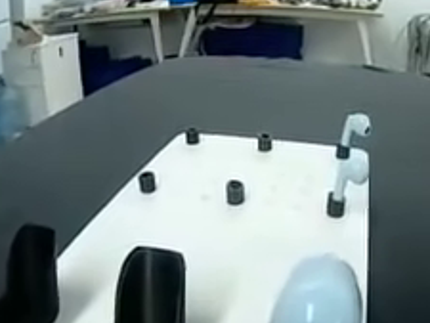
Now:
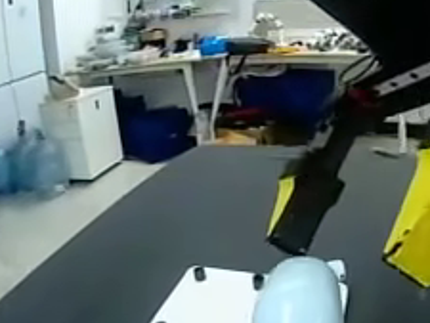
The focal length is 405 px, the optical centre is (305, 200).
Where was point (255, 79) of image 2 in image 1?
[222, 30]
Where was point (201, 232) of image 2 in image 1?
[187, 111]
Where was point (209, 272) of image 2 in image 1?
[203, 136]
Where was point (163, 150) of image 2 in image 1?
hidden
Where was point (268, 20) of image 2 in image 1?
out of view
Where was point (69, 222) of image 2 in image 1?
hidden
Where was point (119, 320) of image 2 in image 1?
[88, 186]
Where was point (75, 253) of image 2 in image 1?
[39, 135]
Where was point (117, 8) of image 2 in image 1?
out of view
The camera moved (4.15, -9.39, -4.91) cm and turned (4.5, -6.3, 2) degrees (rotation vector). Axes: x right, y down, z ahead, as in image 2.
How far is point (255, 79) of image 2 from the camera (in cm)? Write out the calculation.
In image 1: (222, 30)
Lens distortion: too large to triangulate
Depth by eye ≈ 279.1 cm
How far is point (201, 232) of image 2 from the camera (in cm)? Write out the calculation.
In image 1: (187, 111)
Lens distortion: too large to triangulate
Depth by eye ≈ 47.2 cm
